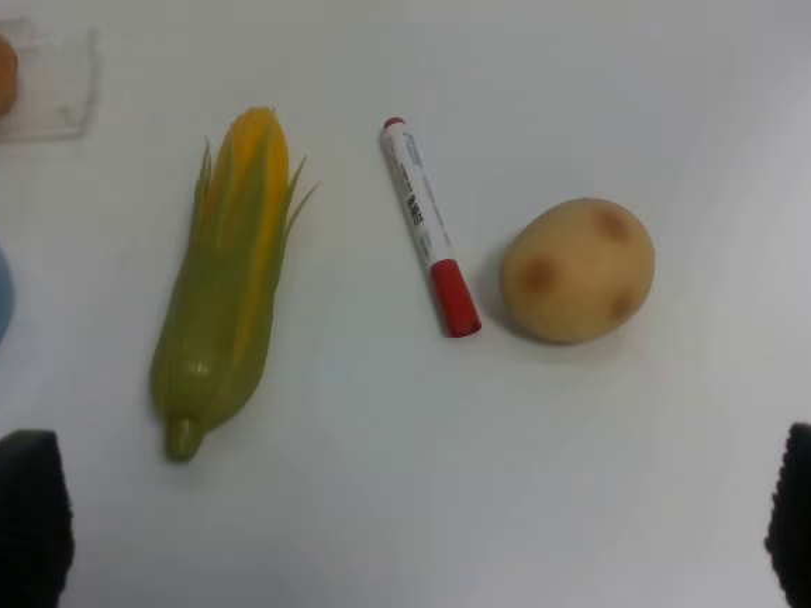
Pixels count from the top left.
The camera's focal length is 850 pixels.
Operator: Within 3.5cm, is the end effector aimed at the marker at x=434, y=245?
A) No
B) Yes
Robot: A) No
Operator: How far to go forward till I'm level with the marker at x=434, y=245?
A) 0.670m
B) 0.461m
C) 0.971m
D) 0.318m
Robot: D) 0.318m
